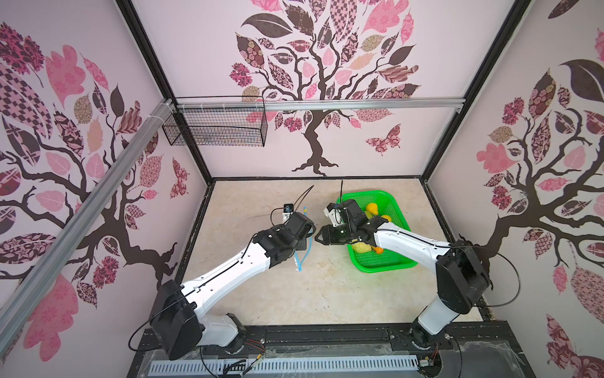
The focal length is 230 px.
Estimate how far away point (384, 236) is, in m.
0.60
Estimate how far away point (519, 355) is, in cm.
72.4
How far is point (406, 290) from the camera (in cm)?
86.5
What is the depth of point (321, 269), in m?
0.92
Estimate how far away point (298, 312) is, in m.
0.82
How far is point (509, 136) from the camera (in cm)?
75.8
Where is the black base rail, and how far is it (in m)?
(494, 354), 0.729 m
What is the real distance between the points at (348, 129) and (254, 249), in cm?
76.4
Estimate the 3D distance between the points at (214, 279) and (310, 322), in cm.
48.5
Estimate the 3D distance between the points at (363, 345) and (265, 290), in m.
0.39
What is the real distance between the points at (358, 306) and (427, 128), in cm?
86.5
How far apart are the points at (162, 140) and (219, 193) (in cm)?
39.2
